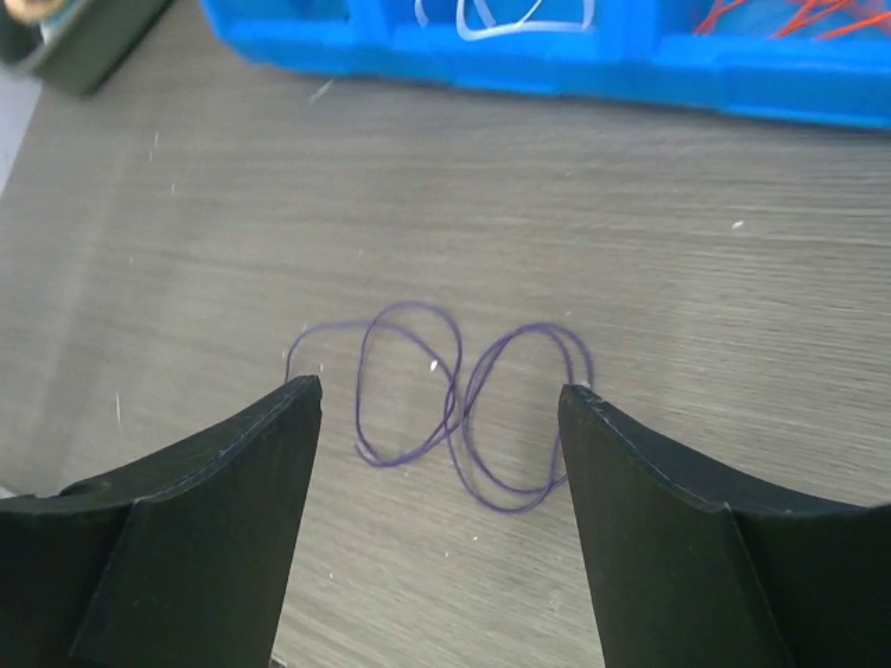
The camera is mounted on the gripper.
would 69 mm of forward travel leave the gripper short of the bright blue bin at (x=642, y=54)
yes

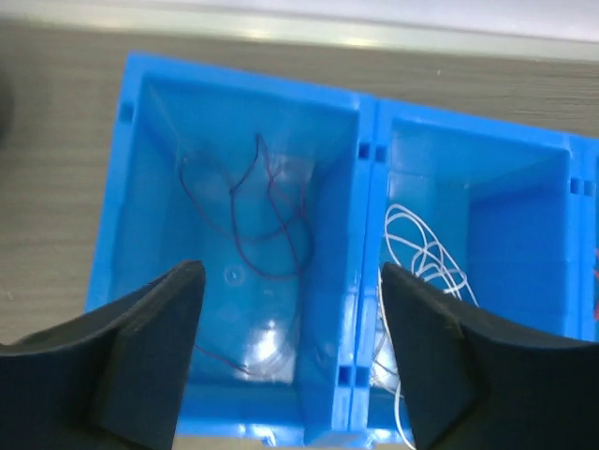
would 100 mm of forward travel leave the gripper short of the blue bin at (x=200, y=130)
yes

